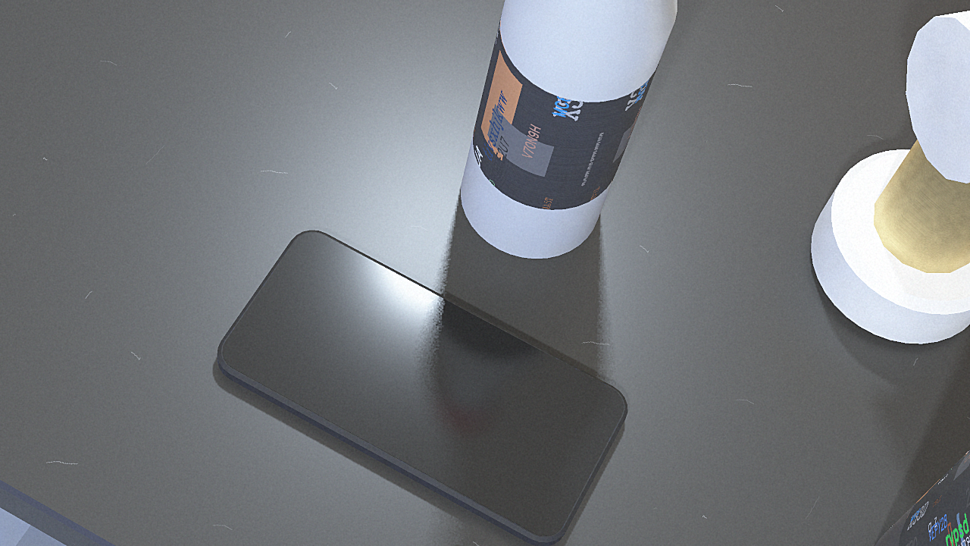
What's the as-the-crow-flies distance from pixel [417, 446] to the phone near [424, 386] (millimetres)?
25mm
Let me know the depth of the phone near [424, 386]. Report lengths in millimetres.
643mm
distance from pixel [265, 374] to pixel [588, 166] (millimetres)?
147mm
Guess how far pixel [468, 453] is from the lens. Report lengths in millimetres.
632mm
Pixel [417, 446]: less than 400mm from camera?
no
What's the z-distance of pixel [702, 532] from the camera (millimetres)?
638mm
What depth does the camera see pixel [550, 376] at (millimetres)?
652mm
